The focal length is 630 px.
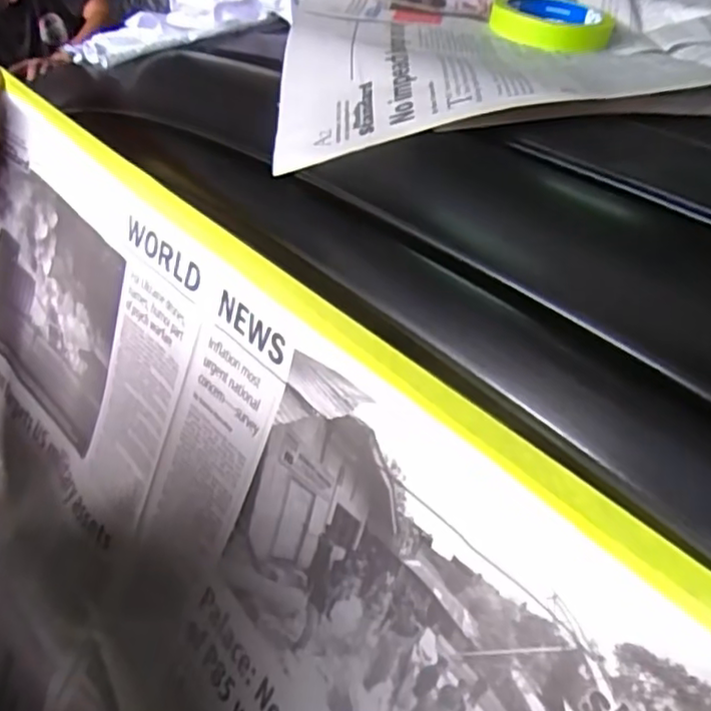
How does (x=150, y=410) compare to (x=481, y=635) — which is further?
(x=150, y=410)

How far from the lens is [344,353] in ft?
0.937

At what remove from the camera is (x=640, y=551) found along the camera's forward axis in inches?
8.18

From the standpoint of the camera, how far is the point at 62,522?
0.460 m

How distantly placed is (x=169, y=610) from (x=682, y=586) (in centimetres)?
29.8

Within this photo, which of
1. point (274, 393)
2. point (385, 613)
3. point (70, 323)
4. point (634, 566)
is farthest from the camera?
point (70, 323)

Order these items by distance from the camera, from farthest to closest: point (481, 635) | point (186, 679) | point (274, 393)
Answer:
point (186, 679) > point (274, 393) > point (481, 635)

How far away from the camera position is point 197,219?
343 millimetres

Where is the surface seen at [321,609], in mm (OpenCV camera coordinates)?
(-16, 121, 314)

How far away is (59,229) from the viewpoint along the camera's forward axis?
46.6 cm

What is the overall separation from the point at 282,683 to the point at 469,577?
0.125m

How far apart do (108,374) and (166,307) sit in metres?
0.089

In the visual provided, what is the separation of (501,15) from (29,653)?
0.584 metres

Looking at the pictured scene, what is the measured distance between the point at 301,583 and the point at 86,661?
8.26 inches

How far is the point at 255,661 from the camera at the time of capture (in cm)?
34.0

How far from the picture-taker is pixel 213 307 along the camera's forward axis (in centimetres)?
34.8

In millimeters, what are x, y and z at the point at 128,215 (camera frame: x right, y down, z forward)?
(-140, -87, 387)

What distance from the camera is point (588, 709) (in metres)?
0.221

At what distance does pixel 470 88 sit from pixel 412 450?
0.203 metres

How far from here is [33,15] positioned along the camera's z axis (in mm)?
1594

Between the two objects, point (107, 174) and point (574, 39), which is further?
point (574, 39)

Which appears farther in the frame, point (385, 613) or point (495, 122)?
point (495, 122)

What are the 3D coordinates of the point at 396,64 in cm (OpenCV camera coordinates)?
(2.5, -18.0, 37.8)
